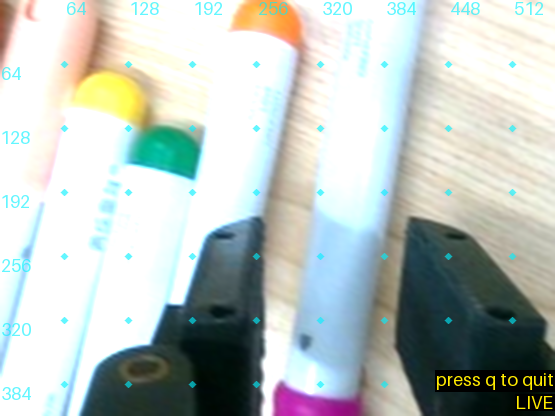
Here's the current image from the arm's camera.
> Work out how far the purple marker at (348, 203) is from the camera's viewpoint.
Roughly 0.118 m.
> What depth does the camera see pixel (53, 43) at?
Estimated at 0.130 m.
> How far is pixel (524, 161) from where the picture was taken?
0.127 m from the camera.
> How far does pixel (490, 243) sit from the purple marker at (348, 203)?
Looks like 0.032 m.
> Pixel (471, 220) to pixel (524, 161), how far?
My estimate is 0.016 m.
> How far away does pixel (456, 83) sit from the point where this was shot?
0.130 m.
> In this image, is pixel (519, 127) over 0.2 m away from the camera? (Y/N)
N
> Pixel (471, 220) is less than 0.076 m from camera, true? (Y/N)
N
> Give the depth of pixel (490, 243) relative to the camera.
The depth is 0.126 m.
